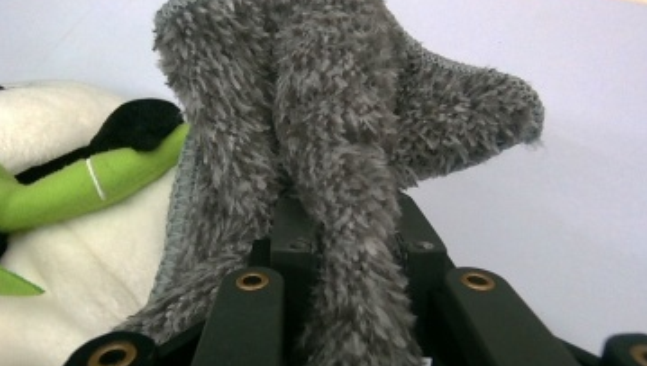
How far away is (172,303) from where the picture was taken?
8.1cm

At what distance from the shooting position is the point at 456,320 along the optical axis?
64 mm

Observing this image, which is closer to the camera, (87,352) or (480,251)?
(87,352)

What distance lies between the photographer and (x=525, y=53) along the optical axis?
0.251m

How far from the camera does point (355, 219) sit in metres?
0.079

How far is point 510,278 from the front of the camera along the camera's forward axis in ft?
0.625

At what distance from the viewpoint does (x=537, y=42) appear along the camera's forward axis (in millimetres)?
254

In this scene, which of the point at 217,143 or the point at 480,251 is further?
the point at 480,251

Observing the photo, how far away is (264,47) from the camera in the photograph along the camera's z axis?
98 mm

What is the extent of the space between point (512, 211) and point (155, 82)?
0.265 metres

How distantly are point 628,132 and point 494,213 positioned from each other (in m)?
0.086

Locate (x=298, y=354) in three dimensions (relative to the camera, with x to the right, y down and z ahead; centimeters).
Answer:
(-0.5, 3.2, 7.2)

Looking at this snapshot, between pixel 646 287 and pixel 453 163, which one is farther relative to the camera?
pixel 646 287

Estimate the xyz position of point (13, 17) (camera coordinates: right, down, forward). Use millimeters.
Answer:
(-303, -162, 375)

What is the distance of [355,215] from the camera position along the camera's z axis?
79 millimetres

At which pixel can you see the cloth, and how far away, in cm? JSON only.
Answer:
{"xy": [334, 96], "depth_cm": 9.0}

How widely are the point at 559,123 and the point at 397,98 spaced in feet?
0.512

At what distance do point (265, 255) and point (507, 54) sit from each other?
0.233 m
